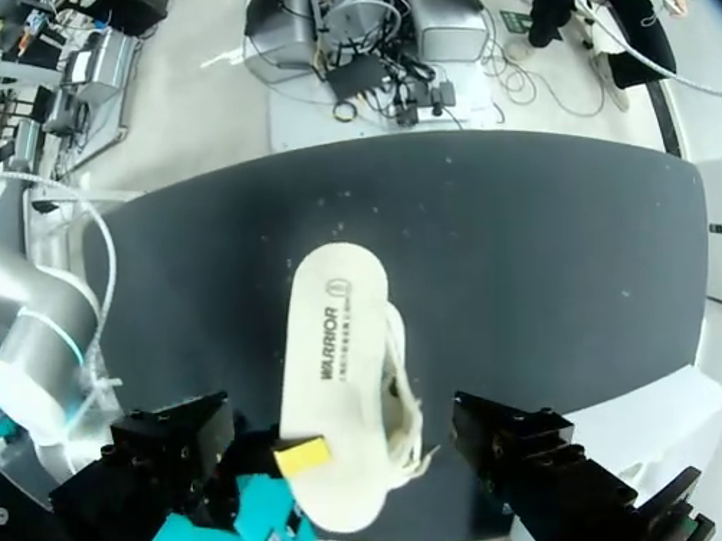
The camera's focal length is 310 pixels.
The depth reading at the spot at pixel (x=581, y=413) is 0.318 meters.
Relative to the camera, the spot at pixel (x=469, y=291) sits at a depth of 0.335 meters.
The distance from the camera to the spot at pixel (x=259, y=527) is 0.283 meters.
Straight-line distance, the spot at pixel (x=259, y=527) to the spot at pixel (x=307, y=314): 0.338 meters.
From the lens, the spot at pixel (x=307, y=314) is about 0.202 meters away.
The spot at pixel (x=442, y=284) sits 0.339 meters from the camera.
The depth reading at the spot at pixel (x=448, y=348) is 0.347 meters.
